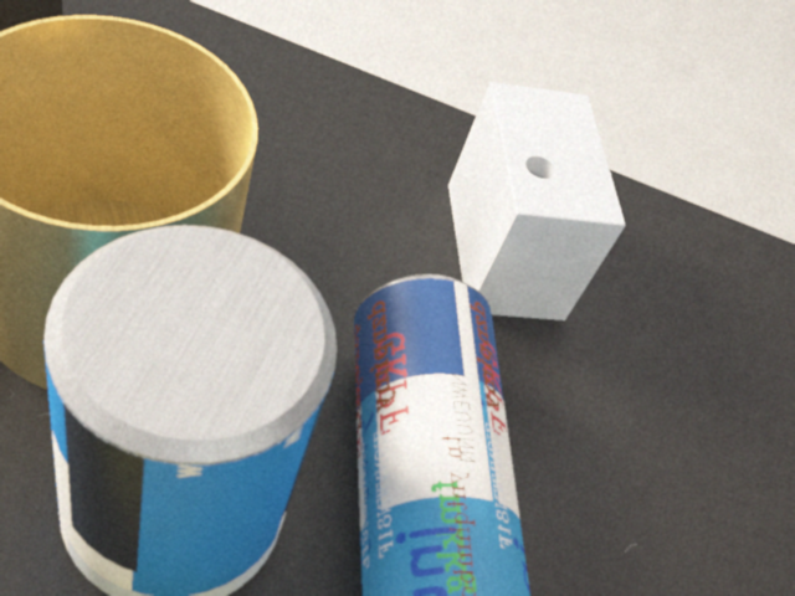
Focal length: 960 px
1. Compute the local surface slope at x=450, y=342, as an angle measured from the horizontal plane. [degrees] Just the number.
2
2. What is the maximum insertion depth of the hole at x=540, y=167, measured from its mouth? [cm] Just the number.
0.9
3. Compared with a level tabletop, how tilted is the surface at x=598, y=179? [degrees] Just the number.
0
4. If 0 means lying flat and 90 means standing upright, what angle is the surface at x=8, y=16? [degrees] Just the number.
90
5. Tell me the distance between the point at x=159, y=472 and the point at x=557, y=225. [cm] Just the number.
19.7
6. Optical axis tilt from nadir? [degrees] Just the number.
40
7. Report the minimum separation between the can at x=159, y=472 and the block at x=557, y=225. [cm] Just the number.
11.4
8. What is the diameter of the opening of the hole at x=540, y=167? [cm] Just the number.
1.3
